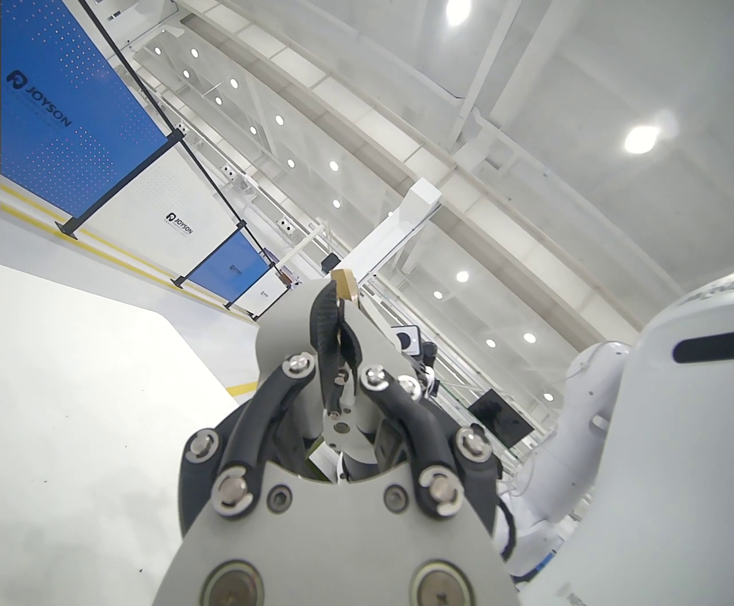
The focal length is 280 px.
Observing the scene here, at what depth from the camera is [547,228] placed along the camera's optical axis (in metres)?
5.339

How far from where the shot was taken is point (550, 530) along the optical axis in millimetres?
426

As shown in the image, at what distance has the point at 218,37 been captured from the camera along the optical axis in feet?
19.341

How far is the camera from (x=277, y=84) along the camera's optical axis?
594.2 cm

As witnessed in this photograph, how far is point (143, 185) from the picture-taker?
2123 millimetres

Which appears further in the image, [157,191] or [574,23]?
[574,23]

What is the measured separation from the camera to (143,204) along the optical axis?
2.247 m

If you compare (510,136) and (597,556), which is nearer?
(597,556)

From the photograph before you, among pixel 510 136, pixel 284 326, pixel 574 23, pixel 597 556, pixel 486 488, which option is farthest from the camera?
pixel 510 136

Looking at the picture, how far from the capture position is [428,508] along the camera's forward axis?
2.52 inches

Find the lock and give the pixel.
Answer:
(346, 284)

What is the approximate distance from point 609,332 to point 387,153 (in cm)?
568.6

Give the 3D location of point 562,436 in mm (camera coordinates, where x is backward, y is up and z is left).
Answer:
(-446, -222, -367)

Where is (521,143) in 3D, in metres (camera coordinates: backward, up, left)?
(-4.722, 2.917, -3.129)

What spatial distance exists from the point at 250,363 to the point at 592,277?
649.4 cm

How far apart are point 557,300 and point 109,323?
6.583m

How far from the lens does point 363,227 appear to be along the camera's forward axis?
7.046 m

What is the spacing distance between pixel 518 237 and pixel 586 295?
1758 mm
